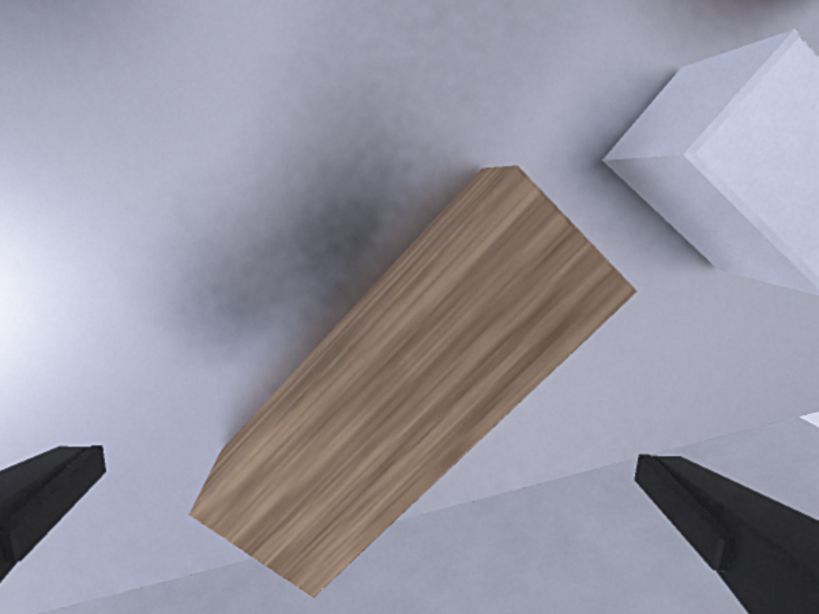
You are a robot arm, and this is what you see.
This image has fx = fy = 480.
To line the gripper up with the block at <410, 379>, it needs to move 0.008 metres to the right.
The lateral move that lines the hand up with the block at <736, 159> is 0.066 metres to the right.
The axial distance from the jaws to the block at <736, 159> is 0.009 metres.
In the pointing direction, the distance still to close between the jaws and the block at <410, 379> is 0.012 metres.
